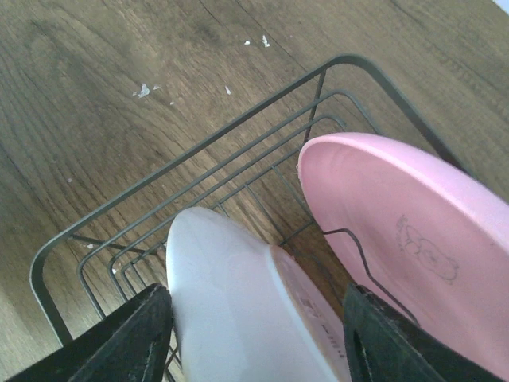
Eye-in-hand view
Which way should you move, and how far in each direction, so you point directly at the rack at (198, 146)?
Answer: left: 37 millimeters / up: 14 millimeters
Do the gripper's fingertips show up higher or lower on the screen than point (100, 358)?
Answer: higher
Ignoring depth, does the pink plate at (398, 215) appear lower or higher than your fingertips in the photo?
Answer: higher
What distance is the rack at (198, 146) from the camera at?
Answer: about 194 millimeters
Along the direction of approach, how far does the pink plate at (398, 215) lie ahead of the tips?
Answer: about 97 millimeters
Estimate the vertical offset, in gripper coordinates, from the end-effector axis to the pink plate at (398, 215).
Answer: down: 24 millimeters
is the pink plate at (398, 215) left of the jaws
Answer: no
